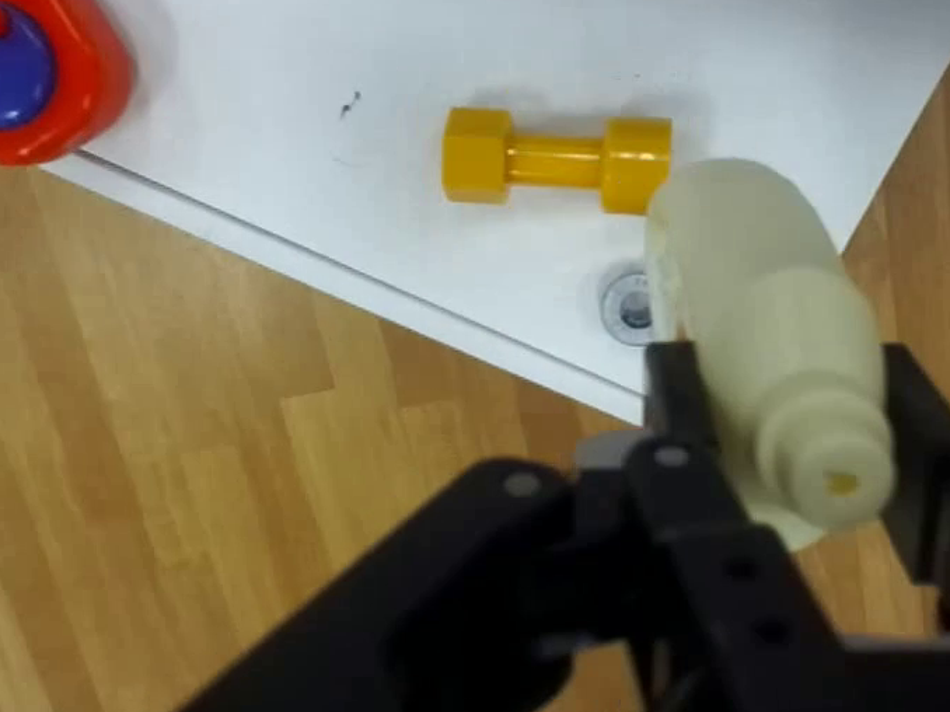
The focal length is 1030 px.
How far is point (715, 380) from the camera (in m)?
0.152
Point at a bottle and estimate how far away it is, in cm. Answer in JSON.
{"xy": [774, 300], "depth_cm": 15.1}
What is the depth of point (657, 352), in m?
0.163
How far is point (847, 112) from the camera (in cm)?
31.4
